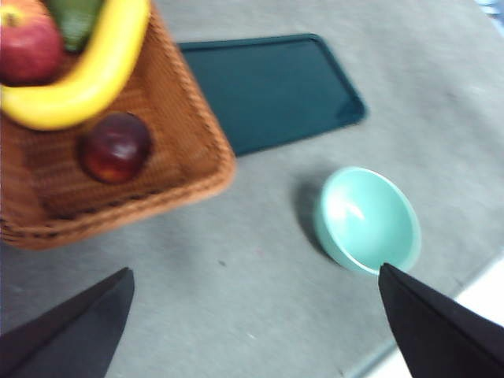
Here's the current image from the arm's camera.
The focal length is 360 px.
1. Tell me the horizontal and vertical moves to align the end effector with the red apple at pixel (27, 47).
Translate 192 millimetres to the left and 77 millimetres up.
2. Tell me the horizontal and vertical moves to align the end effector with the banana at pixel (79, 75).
Translate 162 millimetres to the left and 54 millimetres up.
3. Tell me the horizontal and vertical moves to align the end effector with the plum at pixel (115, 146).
Translate 118 millimetres to the left and 1 millimetre up.
